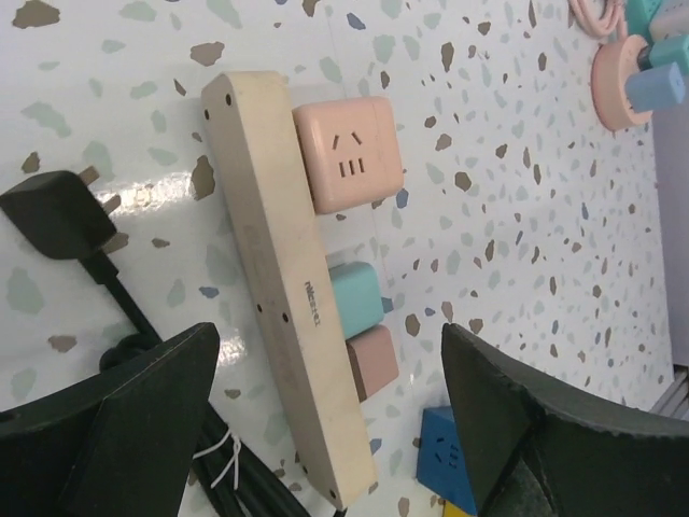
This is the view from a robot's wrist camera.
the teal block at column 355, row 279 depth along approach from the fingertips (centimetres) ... 8.4
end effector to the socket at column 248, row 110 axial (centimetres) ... 10.3
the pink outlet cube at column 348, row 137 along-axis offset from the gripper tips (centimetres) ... 11.4
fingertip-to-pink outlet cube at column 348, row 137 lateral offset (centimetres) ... right: 0.7
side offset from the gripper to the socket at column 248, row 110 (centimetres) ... left: 3.9
